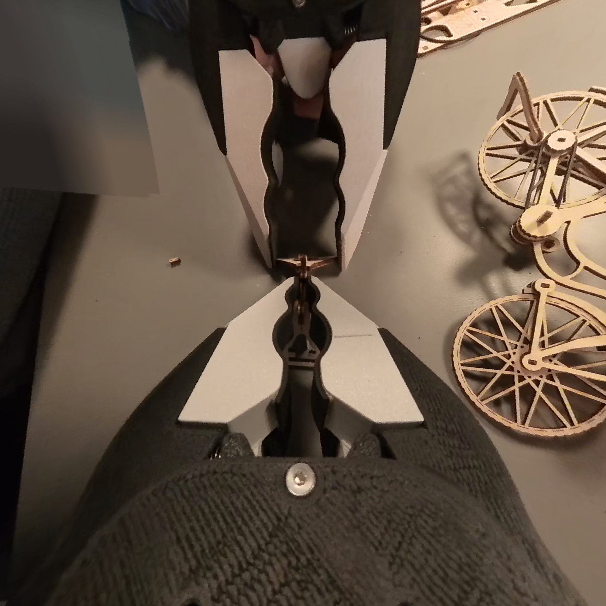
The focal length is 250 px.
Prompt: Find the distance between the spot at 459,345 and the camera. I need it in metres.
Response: ~0.134m

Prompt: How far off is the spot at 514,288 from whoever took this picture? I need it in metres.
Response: ~0.146m

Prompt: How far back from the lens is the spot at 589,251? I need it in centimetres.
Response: ~14.7cm

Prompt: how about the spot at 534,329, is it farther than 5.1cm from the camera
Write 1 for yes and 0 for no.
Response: 1

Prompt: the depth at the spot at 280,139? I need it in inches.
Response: ~7.6in

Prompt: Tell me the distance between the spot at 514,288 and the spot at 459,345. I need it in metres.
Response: ~0.050m

